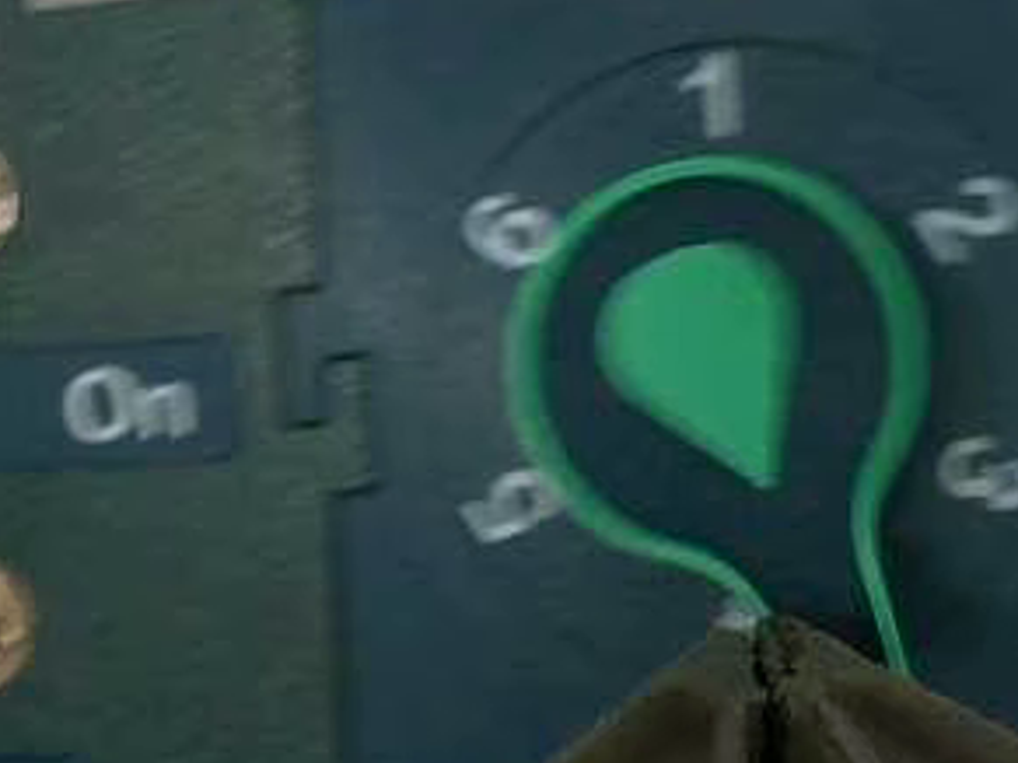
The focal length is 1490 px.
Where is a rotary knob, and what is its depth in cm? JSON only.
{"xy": [708, 355], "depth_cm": 14.7}
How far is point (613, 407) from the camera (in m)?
0.15
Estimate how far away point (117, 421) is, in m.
0.18
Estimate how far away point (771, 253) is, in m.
0.15
